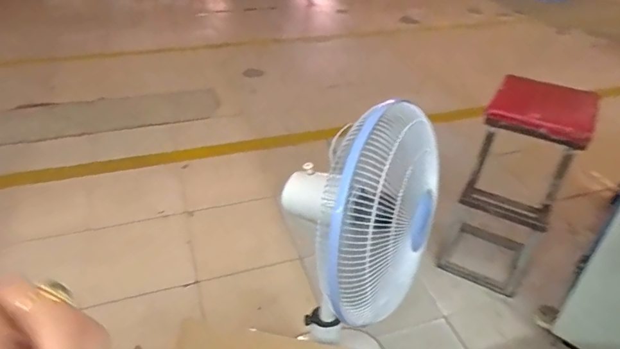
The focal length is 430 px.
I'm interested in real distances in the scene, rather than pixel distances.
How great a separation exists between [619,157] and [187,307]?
6.932ft

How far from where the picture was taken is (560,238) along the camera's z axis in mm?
2013

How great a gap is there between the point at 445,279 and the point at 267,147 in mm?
1203

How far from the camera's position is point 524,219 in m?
1.393

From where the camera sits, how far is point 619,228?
1122 millimetres

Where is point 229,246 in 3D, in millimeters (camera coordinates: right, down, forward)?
(-328, 294, 1763)

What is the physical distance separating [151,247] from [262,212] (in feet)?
1.557

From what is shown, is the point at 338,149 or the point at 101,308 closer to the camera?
the point at 338,149

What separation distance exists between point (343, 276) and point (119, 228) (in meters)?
1.470

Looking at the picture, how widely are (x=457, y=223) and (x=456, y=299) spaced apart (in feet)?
0.988

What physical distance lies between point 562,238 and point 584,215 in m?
0.143

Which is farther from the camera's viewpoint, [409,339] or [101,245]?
[101,245]

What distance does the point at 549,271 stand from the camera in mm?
1988

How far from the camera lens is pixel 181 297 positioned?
1.610 m

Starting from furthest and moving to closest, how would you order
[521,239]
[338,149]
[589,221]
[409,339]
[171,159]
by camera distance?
[171,159], [589,221], [521,239], [409,339], [338,149]

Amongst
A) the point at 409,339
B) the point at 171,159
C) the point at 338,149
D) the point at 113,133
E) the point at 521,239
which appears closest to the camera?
the point at 338,149

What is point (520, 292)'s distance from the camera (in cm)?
159.8

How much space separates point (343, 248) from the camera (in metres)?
0.674

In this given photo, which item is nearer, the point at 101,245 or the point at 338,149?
the point at 338,149

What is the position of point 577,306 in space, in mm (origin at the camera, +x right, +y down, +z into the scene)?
(795, 394, 1287)

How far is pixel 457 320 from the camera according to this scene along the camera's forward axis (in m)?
1.551

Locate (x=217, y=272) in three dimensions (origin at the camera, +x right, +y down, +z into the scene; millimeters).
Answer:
(-359, 384, 1687)

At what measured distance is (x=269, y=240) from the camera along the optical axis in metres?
1.775
